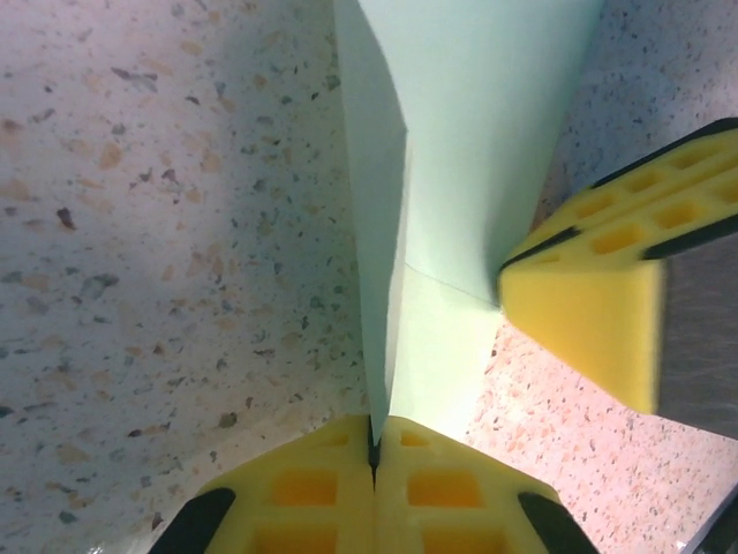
<question>Along the direction of approach, how far does the paper at 457,87 lie ahead of the tips?
a. 17 mm b. 50 mm c. 24 mm d. 35 mm</question>
<answer>b.</answer>
<question>Does the extended centerline of the gripper come within 32 mm of the paper at 457,87?
a. Yes b. No</question>
<answer>b.</answer>
